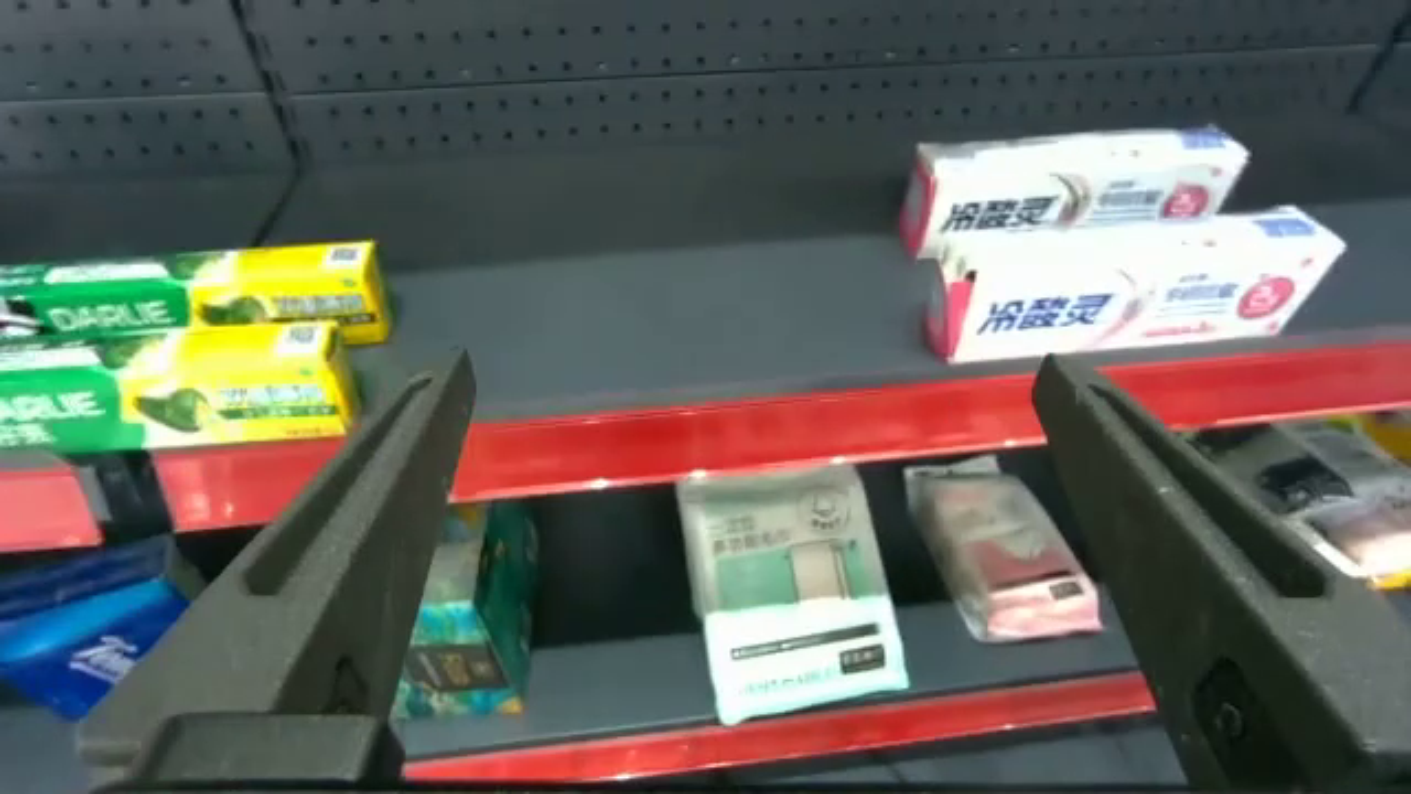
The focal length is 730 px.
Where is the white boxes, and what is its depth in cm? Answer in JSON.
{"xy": [1125, 281], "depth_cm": 34.6}
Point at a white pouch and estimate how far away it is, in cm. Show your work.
Location: (788, 596)
Edges: (693, 604), (883, 566)
Span in pixels = √((883 - 693)² + (604 - 566)²) = 194 px
Actual span ≈ 17.8 cm
Depth = focal length · actual span / span in pixels = 730 · 17.8 / 194 = 67.0 cm
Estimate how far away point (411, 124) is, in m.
0.529
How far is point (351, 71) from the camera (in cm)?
50.5
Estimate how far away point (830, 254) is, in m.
0.453
